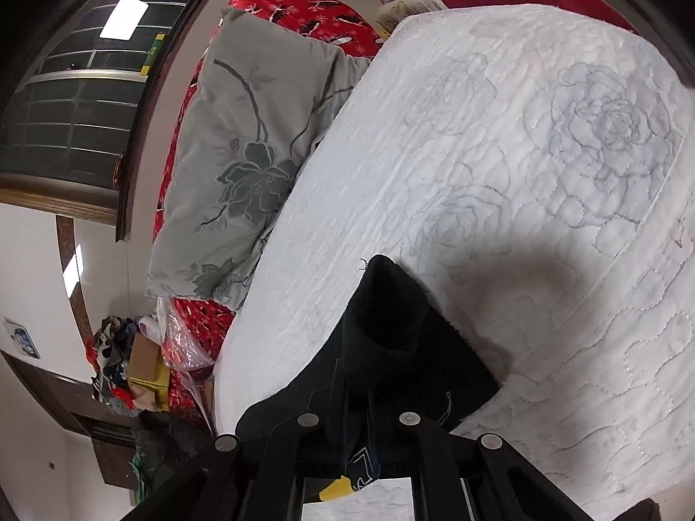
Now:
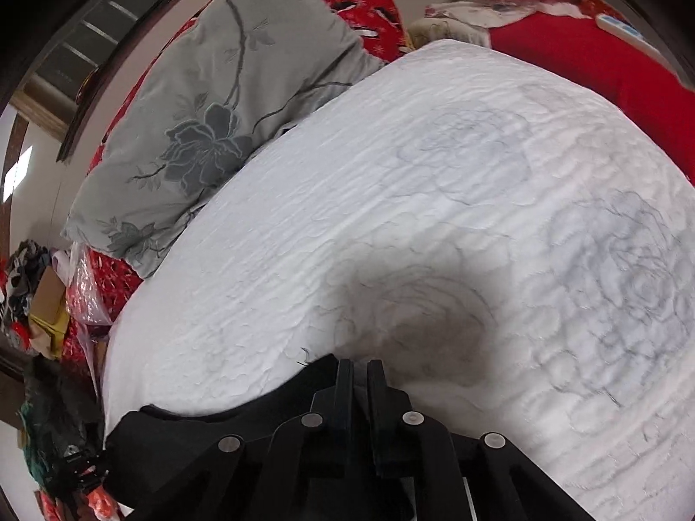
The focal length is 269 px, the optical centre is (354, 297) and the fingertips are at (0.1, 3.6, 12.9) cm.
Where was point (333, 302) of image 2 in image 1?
[394, 240]
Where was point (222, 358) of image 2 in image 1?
[321, 326]
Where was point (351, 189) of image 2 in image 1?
[382, 160]
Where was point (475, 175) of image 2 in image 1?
[460, 110]
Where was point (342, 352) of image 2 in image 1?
[410, 271]
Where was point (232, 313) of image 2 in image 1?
[321, 289]
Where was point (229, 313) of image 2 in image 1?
[319, 291]
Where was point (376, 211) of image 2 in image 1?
[404, 167]
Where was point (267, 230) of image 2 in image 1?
[332, 218]
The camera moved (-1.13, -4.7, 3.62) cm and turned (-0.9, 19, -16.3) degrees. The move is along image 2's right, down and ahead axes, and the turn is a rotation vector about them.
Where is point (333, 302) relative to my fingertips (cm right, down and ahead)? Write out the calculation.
Match in image 1: (394, 240)
Lens distortion: small
Corrected for the turn = (394, 240) rotated by (0.9, -19, 16.3) degrees = (320, 237)
Parallax in y = 237 − 302 = -65 px
Pixels from centre = 237 − 297 = -60 px
Depth = (focal length × move down − pixels from centre × move ahead) / parallax = (269 × (-4.7) − (-60) × 3.62) / (-65) = (-1264.3 − (-217.2)) / (-65) = -1047.1 / (-65) = 16.1 cm
Right of the camera = (x − centre x) × depth / focal length = (333 − 354) × 16.1 / 269 = -1.3 cm
Down from the camera = (y − centre y) × depth / focal length = (302 − 297) × 16.1 / 269 = 0.3 cm
From the fingertips = (right, down, depth) − fingertips = (-1.3, 0.3, 16.1) − (0.1, 3.6, 12.9) = (-1.4, -3.3, 3.2) cm
Would the fingertips close on that exact spot? no
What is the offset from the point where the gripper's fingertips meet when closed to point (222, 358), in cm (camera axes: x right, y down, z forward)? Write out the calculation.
Match in image 1: (321, 326)
Lens distortion: too large to triangulate
Depth by eye ≈ 19.8 cm
Right of the camera ≈ -10.9 cm
Down from the camera ≈ 5.1 cm
From the fingertips = (right, down, depth) − fingertips = (-10.9, 5.1, 19.8) − (0.1, 3.6, 12.9) = (-11.0, 1.5, 6.9) cm
Would the fingertips close on that exact spot? no
